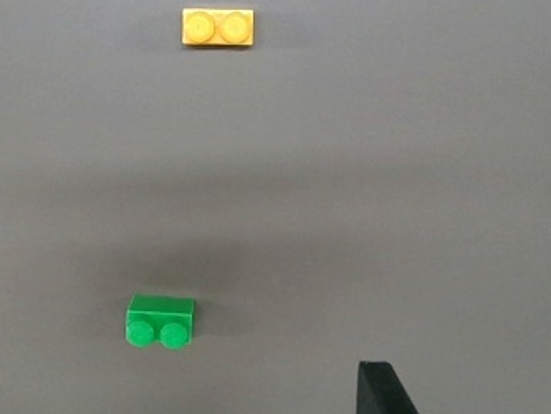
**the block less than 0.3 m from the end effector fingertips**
no

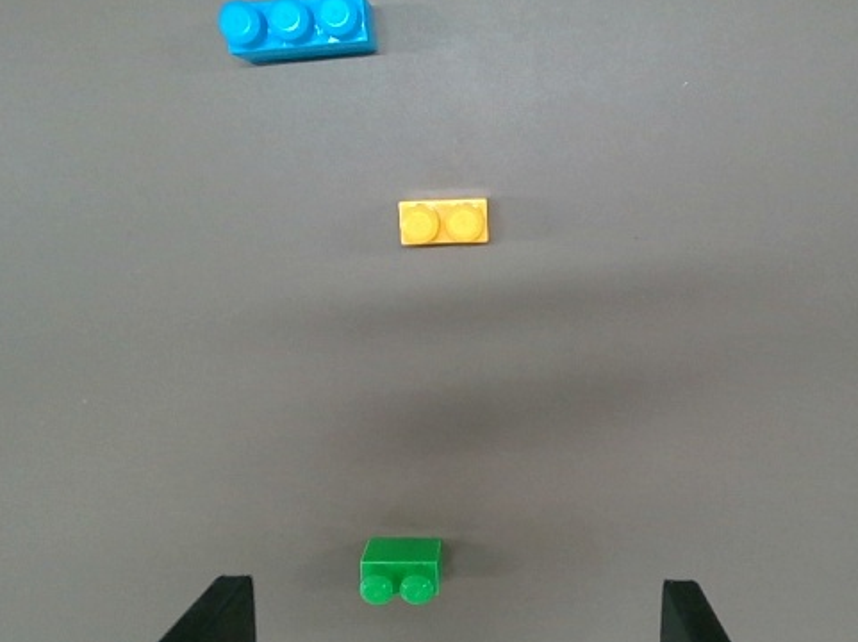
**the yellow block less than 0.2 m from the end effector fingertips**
no

